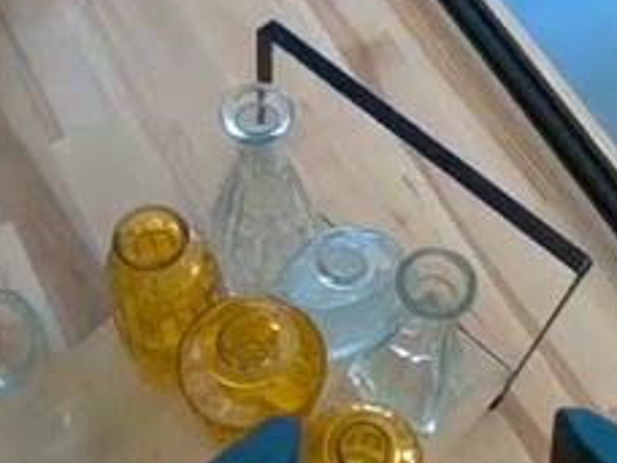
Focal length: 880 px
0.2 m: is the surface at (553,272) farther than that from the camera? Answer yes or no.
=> yes
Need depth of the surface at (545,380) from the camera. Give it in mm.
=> The camera is 550 mm from the surface at (545,380).
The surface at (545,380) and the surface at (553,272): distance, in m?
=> roughly 0.080 m
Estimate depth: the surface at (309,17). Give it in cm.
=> It's about 69.6 cm away.
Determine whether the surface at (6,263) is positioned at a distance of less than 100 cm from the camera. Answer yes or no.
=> yes
